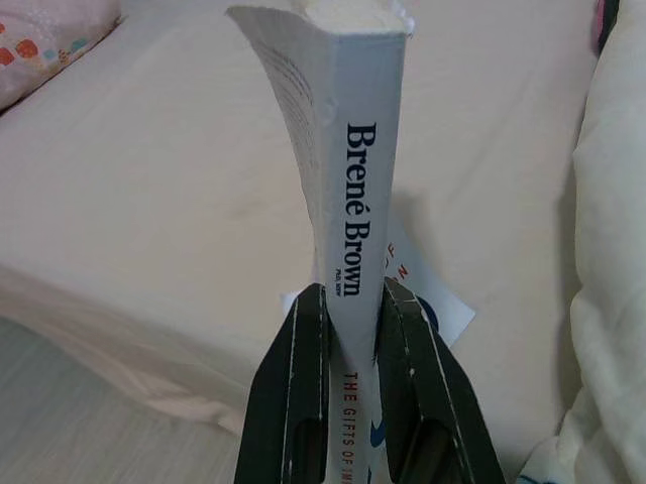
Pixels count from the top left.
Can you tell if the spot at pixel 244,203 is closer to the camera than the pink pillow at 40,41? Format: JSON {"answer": true}
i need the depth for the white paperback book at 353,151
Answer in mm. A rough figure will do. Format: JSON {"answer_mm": 67}
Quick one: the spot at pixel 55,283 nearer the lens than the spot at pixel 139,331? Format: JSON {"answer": false}
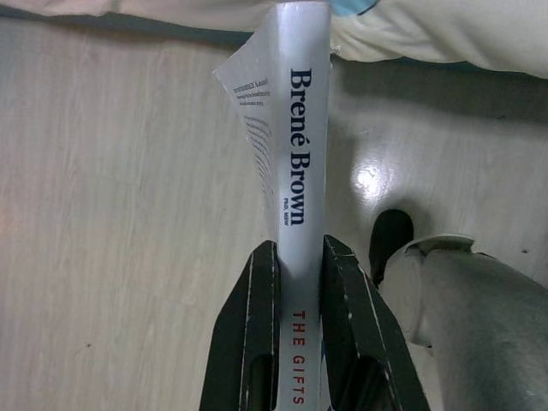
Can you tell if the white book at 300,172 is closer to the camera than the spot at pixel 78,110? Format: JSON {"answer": true}
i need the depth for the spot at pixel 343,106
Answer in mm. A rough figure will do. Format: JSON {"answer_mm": 640}
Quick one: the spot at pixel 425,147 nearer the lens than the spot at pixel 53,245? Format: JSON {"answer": true}
